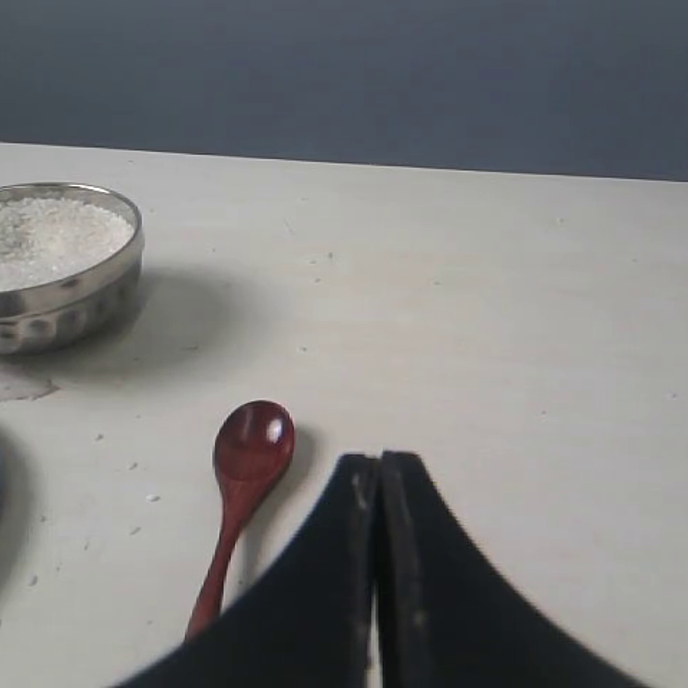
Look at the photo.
The distance separating the spoon located at (247,456) from the fingertips is 23.7 centimetres.
To reach the bowl located at (36,304), the hand has to go left.
